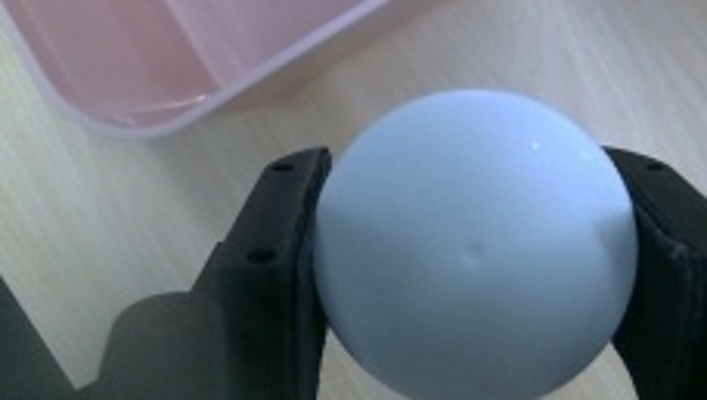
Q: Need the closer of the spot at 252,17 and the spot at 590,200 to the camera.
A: the spot at 590,200
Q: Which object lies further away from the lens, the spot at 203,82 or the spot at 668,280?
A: the spot at 203,82
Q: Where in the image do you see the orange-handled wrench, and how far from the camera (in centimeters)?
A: This image doesn't seem to have an orange-handled wrench in it.
